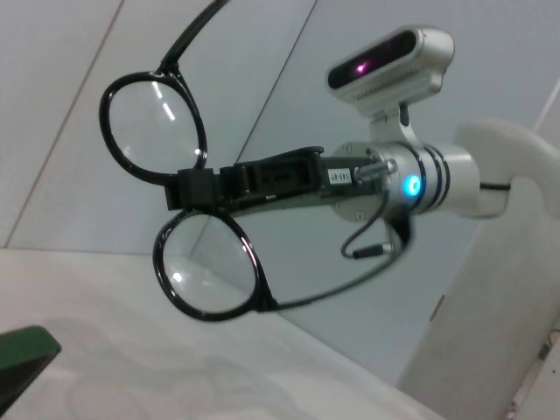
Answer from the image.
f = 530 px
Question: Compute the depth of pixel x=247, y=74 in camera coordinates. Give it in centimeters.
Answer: 79.0

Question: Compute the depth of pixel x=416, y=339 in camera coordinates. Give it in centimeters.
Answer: 77.9

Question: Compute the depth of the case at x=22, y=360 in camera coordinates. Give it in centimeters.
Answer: 22.2

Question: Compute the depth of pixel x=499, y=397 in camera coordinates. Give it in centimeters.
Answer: 179.4

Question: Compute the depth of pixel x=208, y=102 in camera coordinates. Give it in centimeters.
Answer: 73.3

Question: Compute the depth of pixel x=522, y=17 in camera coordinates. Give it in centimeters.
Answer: 75.2

